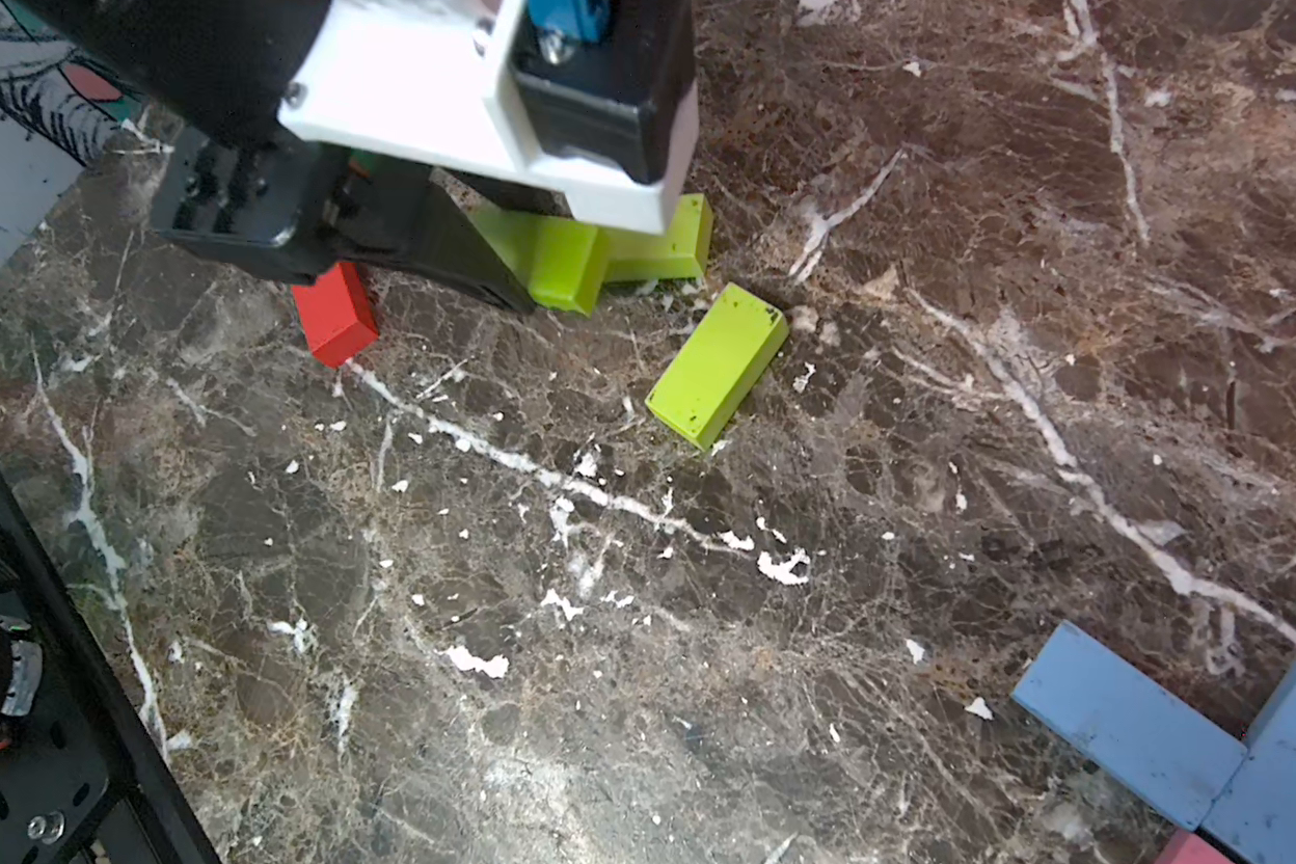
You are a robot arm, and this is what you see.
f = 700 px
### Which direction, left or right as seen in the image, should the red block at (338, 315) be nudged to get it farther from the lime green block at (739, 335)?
left

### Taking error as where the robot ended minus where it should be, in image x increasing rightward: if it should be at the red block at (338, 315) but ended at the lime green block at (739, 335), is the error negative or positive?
positive

